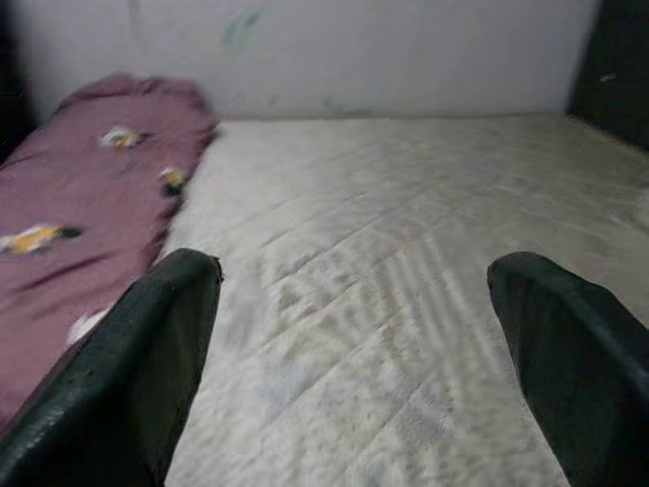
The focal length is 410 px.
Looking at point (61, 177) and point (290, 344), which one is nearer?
point (290, 344)

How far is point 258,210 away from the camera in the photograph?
2.875 feet

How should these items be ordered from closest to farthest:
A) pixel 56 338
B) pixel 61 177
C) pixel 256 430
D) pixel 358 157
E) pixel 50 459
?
pixel 50 459 < pixel 256 430 < pixel 56 338 < pixel 61 177 < pixel 358 157

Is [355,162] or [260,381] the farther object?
[355,162]

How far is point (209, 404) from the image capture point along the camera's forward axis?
19.19 inches

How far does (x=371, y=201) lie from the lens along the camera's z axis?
91.1 centimetres

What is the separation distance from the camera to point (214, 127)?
4.078 feet

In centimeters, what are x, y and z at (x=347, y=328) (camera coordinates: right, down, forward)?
(3.1, 12.7, 59.0)

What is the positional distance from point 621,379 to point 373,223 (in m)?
0.77

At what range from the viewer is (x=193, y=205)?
2.947 feet

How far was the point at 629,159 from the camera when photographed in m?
1.11

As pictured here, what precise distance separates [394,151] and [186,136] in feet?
1.92

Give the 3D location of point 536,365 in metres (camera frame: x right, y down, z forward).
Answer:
(0.043, 0.026, 0.084)

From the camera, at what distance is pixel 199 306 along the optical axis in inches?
3.45

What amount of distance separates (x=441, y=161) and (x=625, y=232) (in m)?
0.45

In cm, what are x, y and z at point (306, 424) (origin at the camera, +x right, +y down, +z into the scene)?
(-2.1, 20.9, 46.5)

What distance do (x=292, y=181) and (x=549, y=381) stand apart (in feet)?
3.10

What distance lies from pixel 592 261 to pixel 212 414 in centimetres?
67.8

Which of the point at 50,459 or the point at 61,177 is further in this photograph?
the point at 61,177

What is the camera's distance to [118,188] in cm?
90.7

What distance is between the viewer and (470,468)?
16.64 inches

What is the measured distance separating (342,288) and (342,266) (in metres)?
0.06

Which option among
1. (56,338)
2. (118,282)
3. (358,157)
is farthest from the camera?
(358,157)
